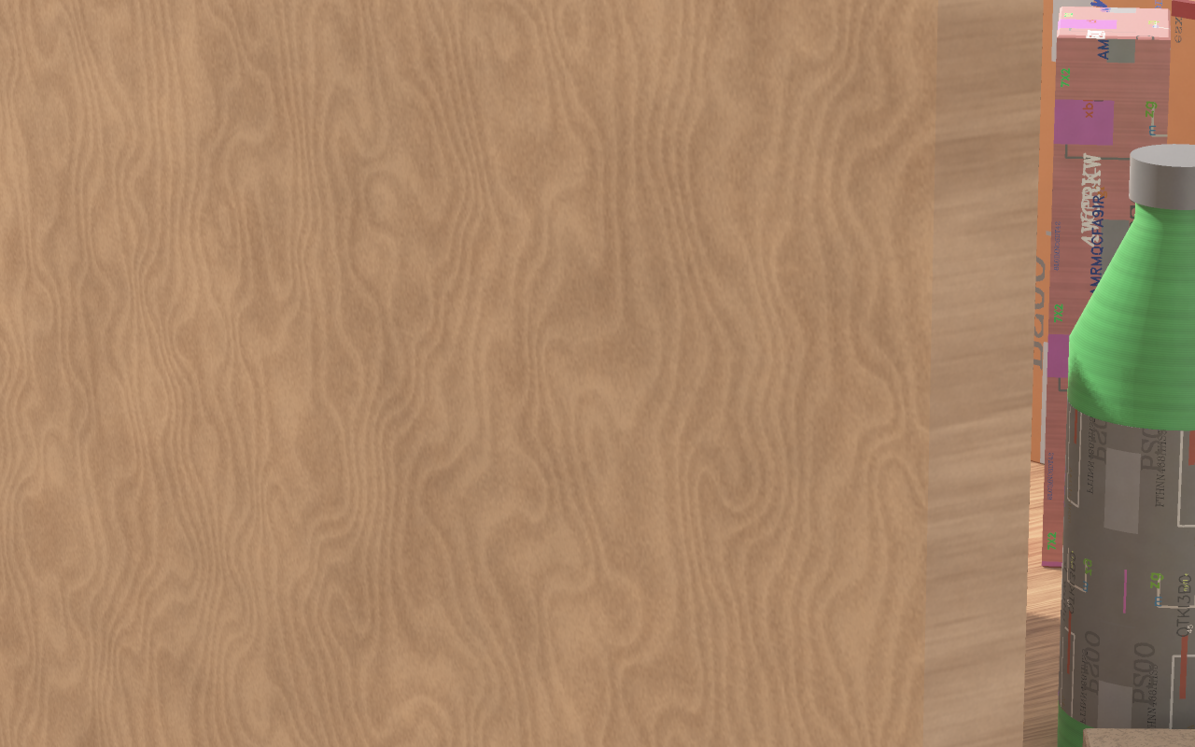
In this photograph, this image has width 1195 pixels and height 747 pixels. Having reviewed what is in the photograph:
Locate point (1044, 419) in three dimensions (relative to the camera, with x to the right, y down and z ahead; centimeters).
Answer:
(16.9, 1.7, 154.1)

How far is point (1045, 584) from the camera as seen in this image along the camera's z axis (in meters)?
1.42

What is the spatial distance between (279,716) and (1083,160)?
586mm

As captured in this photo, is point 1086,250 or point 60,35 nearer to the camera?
point 60,35

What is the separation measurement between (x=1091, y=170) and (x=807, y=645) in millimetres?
728

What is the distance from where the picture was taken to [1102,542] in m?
1.23

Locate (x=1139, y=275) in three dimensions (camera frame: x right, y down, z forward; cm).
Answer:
(16.0, -2.9, 120.9)

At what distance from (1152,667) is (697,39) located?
0.58 metres

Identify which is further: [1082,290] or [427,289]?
[1082,290]

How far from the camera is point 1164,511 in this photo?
1.21m

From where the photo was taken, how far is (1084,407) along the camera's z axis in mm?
1222

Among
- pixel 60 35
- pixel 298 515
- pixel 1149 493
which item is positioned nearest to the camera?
pixel 298 515

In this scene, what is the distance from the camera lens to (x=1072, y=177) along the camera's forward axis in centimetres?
139.2

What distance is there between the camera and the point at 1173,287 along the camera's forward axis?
1205 mm

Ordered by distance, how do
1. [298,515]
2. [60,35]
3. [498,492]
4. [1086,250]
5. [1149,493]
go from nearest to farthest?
[498,492]
[298,515]
[60,35]
[1149,493]
[1086,250]

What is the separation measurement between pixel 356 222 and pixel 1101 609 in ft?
1.57

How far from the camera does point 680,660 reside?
0.72 m

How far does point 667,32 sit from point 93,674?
1.061ft

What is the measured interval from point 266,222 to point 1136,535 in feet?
1.47

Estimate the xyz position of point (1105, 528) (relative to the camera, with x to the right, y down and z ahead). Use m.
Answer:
(0.152, 0.047, 1.223)

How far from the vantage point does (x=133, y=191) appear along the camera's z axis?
898 mm

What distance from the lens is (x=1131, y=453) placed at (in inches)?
47.68
